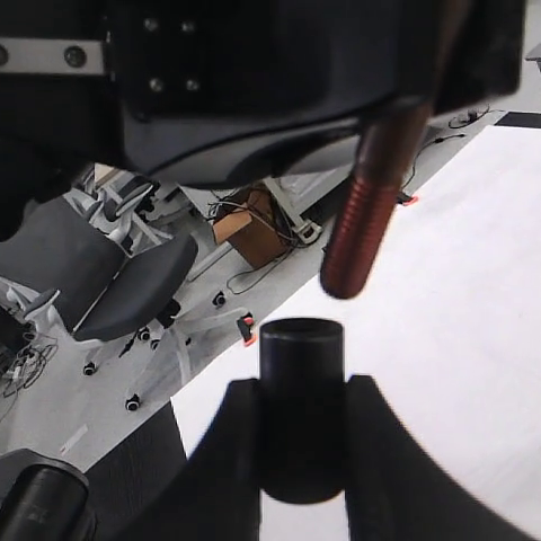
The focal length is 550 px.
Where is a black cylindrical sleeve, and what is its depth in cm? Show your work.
Location: (301, 365)
Edge pixels: (302, 318), (302, 504)
Apparent span = 504 - 318 = 186 px
Actual span ~ 3.4 cm
Depth = focal length * actual span / apparent span = 550 * 3.4 / 186 = 10.1 cm
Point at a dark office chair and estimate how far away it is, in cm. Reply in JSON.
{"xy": [124, 287], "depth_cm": 227.1}
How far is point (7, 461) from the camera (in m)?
0.491
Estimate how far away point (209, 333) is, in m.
2.416
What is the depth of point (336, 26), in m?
0.092
